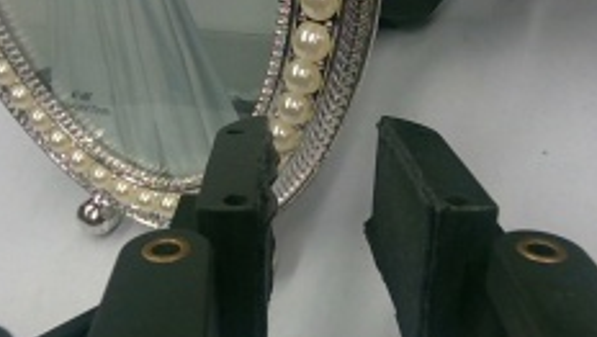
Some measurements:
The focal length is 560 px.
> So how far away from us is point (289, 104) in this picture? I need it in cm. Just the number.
11.6
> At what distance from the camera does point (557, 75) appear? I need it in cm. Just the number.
17.0
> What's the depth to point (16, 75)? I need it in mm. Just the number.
158
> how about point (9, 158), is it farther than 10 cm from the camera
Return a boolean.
true
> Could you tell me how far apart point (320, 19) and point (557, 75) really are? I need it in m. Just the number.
0.098
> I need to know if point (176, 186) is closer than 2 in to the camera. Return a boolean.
false
